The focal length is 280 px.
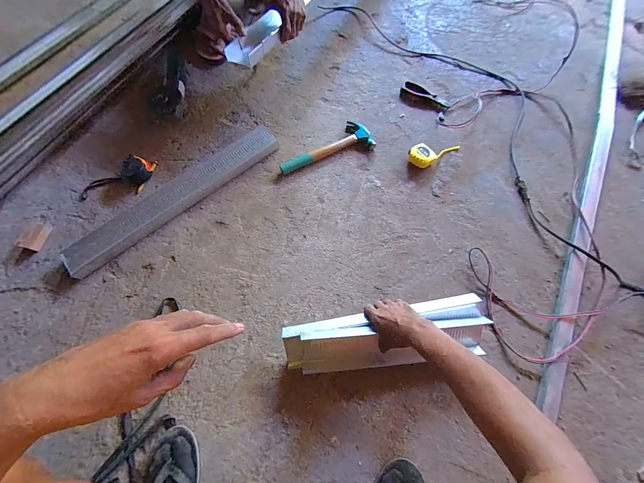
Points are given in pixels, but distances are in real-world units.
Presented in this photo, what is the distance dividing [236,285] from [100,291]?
0.329 meters

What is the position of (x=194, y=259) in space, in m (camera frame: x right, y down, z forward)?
(-0.315, 0.045, 0.692)

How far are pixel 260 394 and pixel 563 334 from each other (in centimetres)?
67.3

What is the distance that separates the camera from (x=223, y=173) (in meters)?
0.750

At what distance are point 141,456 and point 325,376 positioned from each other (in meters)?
0.393

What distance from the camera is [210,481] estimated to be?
0.537 metres

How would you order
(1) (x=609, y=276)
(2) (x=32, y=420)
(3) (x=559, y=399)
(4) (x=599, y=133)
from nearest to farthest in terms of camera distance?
(2) (x=32, y=420) < (3) (x=559, y=399) < (1) (x=609, y=276) < (4) (x=599, y=133)

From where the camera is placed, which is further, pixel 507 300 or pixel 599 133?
pixel 599 133

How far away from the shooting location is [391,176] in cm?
76.6

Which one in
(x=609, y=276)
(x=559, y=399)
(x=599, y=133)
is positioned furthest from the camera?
(x=599, y=133)

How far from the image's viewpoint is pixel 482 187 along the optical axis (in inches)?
29.35

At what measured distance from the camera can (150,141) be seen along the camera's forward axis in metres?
0.806

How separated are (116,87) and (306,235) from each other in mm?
741

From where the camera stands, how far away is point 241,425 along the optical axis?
1.884 ft

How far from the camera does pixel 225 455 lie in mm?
553

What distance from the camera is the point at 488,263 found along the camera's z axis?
0.663 metres

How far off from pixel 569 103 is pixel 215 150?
1.035m

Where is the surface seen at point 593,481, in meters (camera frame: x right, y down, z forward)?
(0.242, 0.215, 0.250)

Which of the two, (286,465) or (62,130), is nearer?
(286,465)

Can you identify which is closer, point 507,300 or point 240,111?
point 507,300

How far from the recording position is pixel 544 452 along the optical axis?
26.8 centimetres

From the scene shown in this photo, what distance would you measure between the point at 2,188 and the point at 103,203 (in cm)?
26.5

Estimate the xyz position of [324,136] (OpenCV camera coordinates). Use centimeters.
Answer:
(0.8, -30.4, 81.0)
